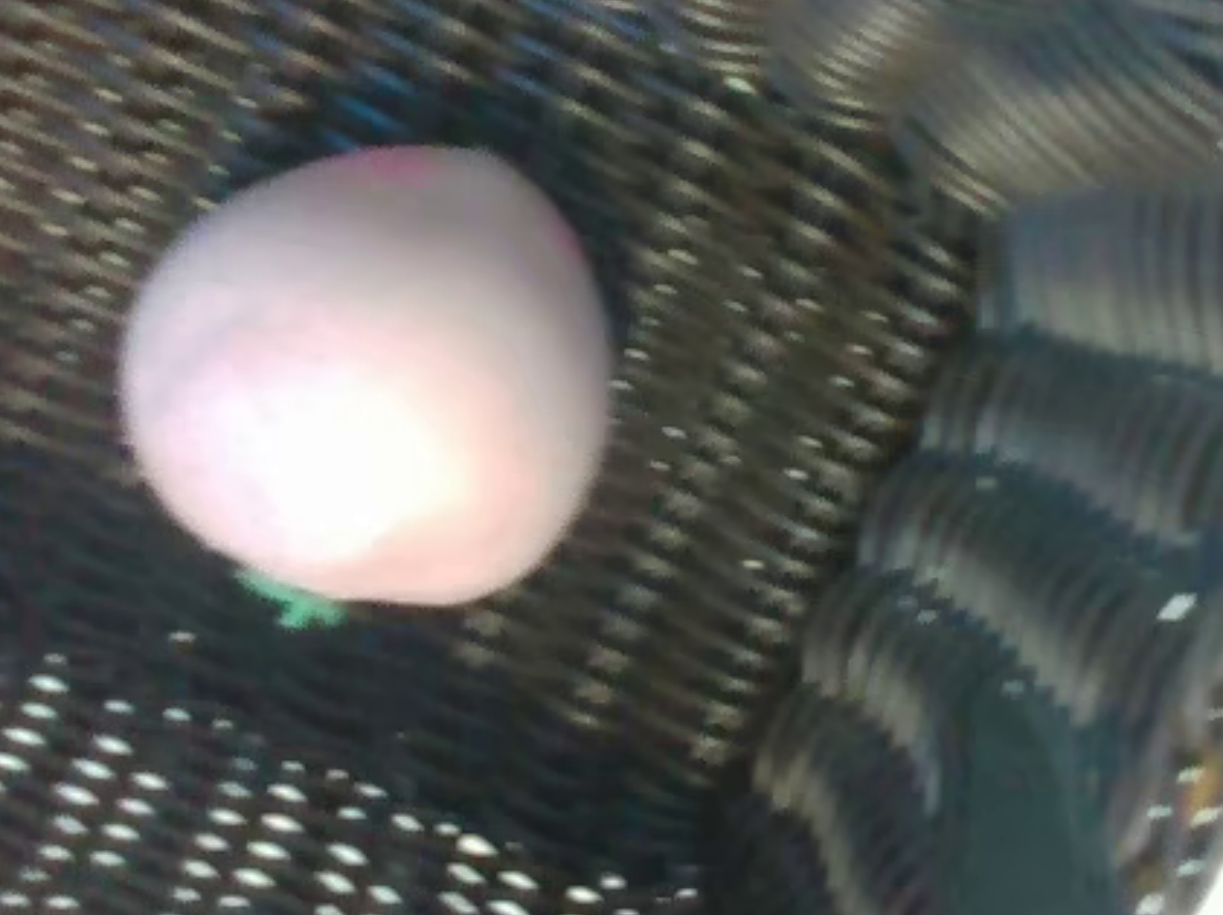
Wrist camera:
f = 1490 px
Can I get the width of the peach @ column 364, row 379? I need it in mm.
66

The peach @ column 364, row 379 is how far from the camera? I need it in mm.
189

